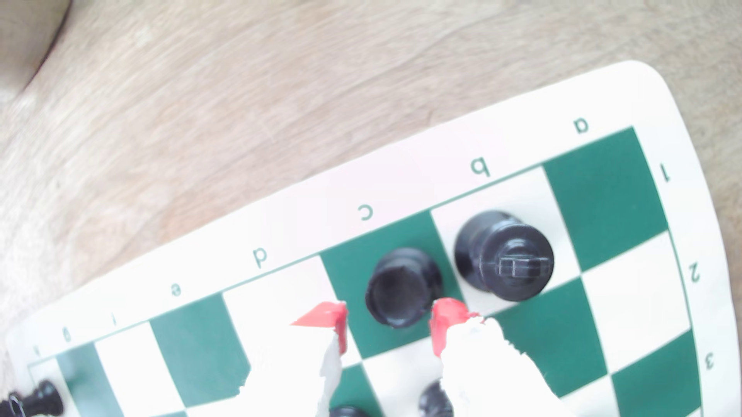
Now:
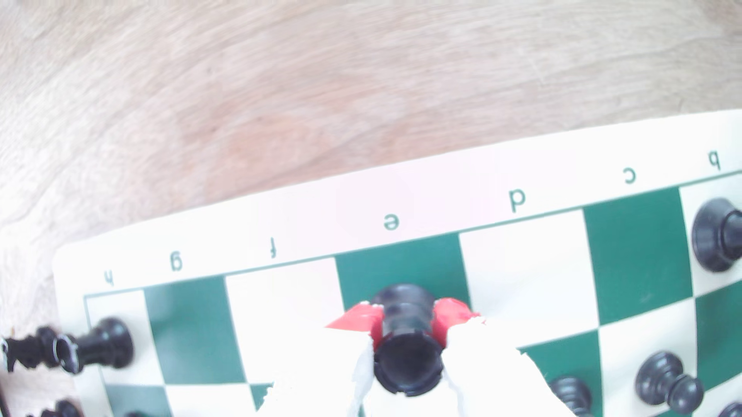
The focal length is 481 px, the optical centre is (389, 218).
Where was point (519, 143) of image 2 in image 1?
[255, 205]
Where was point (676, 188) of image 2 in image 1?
[426, 210]
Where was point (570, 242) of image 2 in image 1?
[314, 285]
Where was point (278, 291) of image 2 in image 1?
[125, 349]
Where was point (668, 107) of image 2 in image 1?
[411, 125]
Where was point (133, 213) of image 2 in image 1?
[39, 301]
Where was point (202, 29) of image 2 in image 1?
[50, 150]
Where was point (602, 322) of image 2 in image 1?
[364, 354]
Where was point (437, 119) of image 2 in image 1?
[193, 198]
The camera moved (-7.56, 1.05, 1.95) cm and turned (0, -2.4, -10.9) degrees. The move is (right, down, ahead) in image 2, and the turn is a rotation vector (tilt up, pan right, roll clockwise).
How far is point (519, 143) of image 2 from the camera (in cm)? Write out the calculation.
In image 1: (255, 205)
Lens distortion: small
Without the rotation = (255, 205) rotated by (0, 2.4, 10.9) degrees = (281, 182)
Shift in x = 281 - 519 = -238 px
Pixels from centre = 281 - 389 = -108 px
Depth = (focal length * move right - pixels from centre * move ahead) / shift = (481 * (-7.56) - (-108) * 1.95) / (-238) = (-3636.36 - (-210.6)) / (-238) = -3425.76 / (-238) = 14.4 cm
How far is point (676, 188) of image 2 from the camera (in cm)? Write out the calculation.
In image 1: (426, 210)
Lens distortion: too large to triangulate
Depth ≈ 12.9 cm
